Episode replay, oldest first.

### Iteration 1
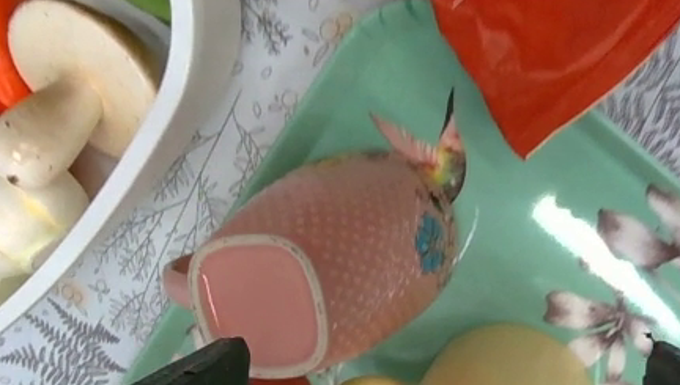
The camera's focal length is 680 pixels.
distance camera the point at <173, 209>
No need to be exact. 36 cm
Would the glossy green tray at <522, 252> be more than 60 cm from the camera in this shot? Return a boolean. false
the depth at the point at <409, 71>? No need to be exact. 29 cm

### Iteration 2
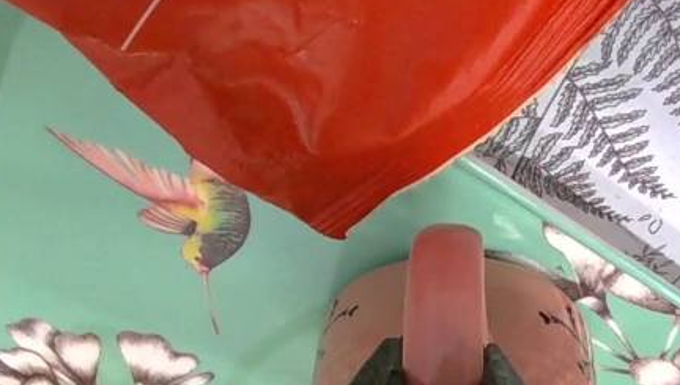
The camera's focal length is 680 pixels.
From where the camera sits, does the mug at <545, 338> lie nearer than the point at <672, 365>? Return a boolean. true
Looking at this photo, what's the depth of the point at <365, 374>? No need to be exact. 12 cm
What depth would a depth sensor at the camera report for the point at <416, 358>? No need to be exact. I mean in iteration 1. 32 cm
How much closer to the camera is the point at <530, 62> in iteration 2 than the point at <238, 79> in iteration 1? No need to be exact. 21 cm
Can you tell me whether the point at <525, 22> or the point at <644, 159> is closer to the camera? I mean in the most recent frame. the point at <525, 22>
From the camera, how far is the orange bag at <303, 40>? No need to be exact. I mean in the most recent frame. 12 cm
